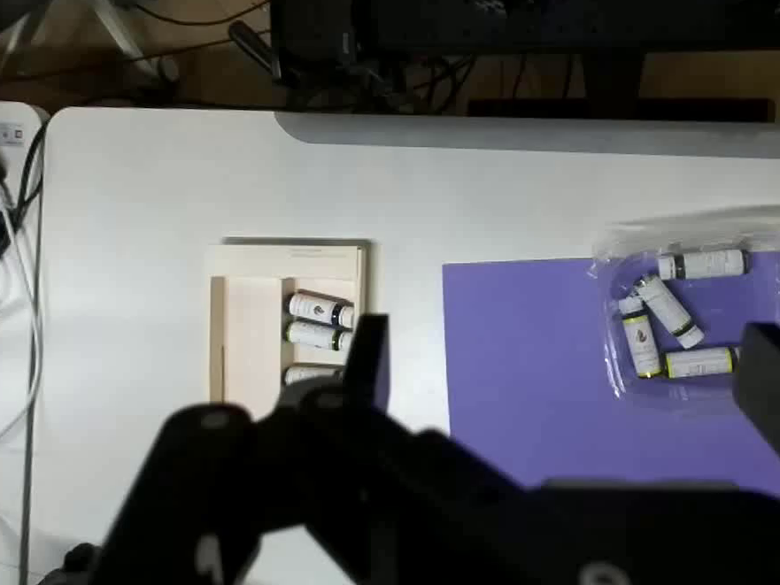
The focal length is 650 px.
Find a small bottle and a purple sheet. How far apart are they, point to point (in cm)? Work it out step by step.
Small bottle: at (664, 304), depth ≈ 60.7 cm
Purple sheet: at (537, 415), depth ≈ 66.5 cm
Difference in the image plane ≈ 16.0 cm
Depth difference = 66.5 - 60.7 = 5.8 cm
Straight-line distance = sqrt(difference in the image plane^2 + depth difference^2) = sqrt(16.0^2 + 5.8^2) = 17.0 cm
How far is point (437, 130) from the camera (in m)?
0.683
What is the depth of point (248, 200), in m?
0.740
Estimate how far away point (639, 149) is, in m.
0.635
